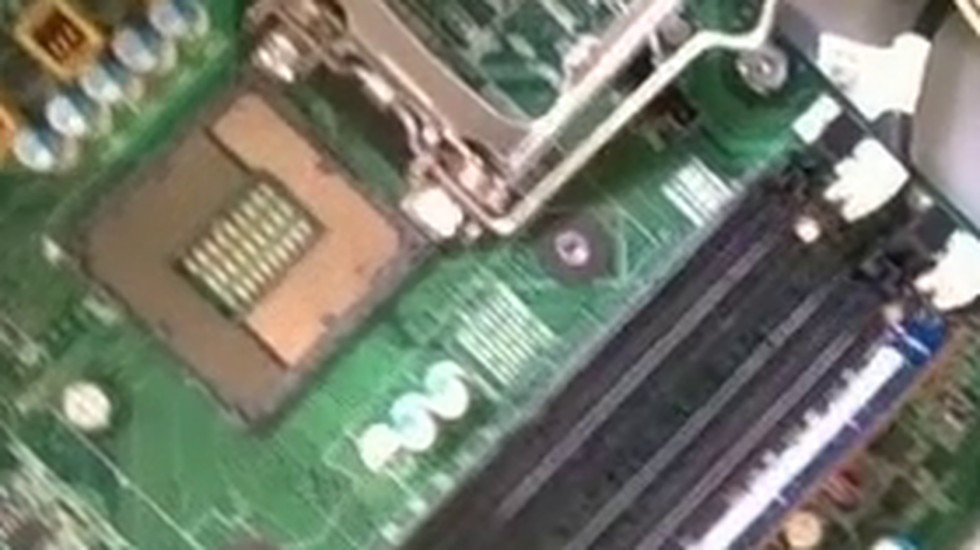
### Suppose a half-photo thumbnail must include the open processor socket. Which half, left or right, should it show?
left

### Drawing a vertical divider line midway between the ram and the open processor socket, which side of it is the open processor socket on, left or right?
left

